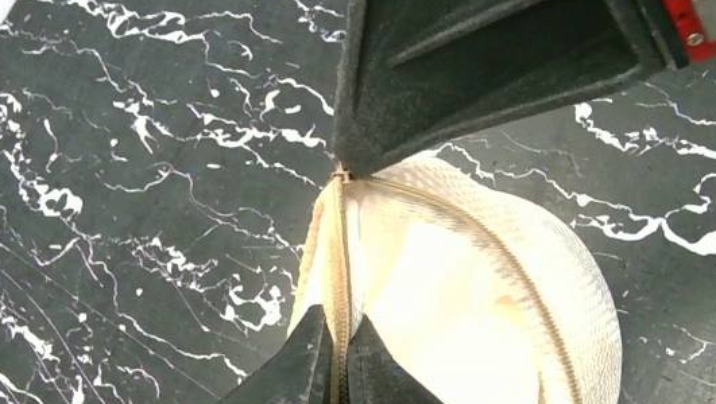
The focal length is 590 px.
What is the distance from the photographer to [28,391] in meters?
0.396

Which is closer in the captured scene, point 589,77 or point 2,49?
point 589,77

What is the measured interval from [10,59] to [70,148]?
12.9 centimetres

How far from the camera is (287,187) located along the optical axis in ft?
1.282

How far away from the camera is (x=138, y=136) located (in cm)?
44.5

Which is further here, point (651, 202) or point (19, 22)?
point (19, 22)

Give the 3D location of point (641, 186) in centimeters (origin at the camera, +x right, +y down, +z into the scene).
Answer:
(15.7, -0.8, 32.7)

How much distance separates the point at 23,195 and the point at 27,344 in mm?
121

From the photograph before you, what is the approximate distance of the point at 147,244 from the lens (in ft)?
1.340

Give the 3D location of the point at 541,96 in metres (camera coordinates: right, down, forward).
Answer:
(0.038, -0.022, 0.123)

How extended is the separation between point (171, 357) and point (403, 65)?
0.303 meters

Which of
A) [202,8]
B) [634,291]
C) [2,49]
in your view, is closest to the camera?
[634,291]

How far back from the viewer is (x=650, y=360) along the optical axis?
295 mm

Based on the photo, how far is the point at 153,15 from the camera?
0.483 metres

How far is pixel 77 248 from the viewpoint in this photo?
1.396 feet

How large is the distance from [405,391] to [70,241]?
40.6 centimetres

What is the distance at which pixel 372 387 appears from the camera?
0.299 feet

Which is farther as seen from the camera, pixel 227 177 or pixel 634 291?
pixel 227 177

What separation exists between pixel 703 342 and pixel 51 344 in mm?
410

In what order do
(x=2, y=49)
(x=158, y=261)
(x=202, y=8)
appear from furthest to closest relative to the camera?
(x=2, y=49) > (x=202, y=8) > (x=158, y=261)

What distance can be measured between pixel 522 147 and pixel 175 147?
0.801 ft

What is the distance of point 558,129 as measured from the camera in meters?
0.352

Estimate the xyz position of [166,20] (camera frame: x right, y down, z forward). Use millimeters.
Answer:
(-153, -144, 476)
